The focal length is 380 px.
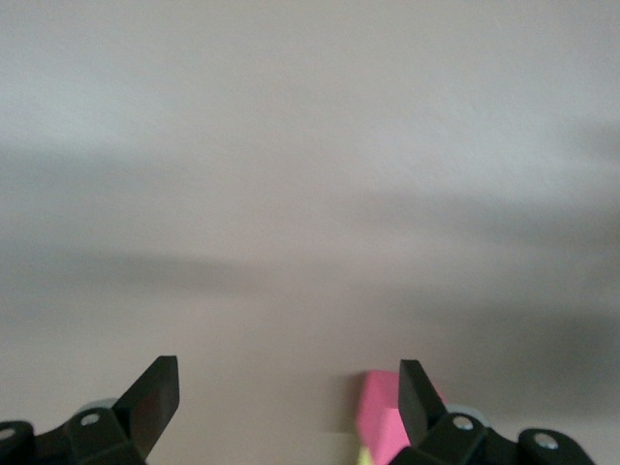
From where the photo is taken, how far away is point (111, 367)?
338 mm

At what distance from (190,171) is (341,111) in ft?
0.443

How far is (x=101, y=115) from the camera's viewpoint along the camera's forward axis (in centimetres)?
29.6

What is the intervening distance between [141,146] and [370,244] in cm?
20.9

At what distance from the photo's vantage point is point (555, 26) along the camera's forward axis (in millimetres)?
314

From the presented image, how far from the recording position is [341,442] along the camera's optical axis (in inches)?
14.75

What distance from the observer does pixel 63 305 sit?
1.059 feet

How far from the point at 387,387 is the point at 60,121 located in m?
0.351

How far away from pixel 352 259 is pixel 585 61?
265 mm

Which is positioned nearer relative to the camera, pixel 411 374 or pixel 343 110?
pixel 411 374

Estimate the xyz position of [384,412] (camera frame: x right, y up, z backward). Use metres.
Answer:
(0.058, -0.142, -0.303)

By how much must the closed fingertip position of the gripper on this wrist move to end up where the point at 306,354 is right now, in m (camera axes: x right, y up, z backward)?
(0.004, -0.048, -0.188)

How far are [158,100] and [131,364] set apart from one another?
23.3 centimetres

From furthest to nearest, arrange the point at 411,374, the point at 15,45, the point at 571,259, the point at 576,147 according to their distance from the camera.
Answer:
1. the point at 571,259
2. the point at 576,147
3. the point at 15,45
4. the point at 411,374

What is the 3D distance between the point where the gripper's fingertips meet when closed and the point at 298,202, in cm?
18.4

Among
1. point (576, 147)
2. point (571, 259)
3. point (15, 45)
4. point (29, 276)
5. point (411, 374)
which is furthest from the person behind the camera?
point (571, 259)

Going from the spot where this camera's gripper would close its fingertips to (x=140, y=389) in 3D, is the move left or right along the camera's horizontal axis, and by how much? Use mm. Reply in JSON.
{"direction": "left", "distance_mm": 46}

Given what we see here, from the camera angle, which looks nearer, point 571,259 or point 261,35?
point 261,35

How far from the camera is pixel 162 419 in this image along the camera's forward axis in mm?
136

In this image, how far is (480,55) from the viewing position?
0.313 m

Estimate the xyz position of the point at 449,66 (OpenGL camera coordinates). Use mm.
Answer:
(115, 143, -313)

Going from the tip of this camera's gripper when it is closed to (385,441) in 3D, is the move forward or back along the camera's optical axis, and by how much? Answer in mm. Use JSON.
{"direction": "forward", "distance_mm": 138}

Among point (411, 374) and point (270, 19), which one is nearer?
point (411, 374)

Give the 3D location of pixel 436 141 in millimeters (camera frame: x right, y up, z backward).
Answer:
(107, 82, -324)

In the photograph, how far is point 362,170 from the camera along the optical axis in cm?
32.3

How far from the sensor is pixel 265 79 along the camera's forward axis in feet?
0.991

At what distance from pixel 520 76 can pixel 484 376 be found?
28.4 centimetres
